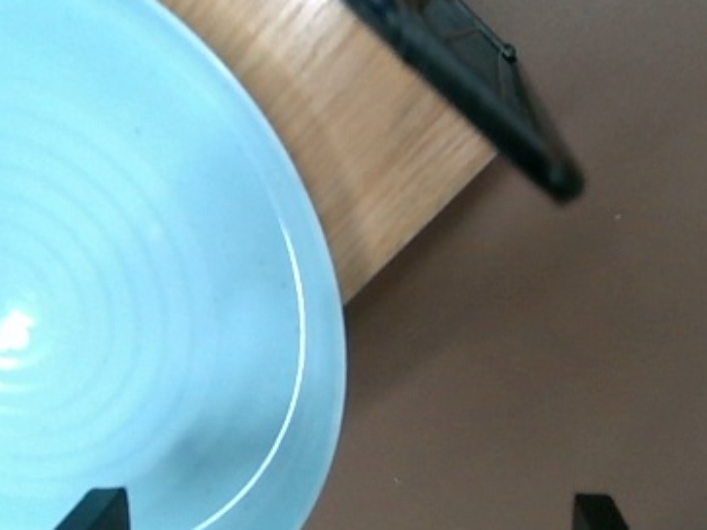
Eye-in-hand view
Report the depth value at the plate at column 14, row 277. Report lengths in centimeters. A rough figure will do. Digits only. 20
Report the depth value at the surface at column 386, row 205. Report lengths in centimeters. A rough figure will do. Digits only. 18
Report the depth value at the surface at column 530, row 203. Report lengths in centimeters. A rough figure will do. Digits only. 33
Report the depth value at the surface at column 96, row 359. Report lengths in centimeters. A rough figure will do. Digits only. 20
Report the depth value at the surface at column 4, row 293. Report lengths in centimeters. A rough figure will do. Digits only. 20
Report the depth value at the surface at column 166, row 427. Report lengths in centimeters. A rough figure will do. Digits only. 20
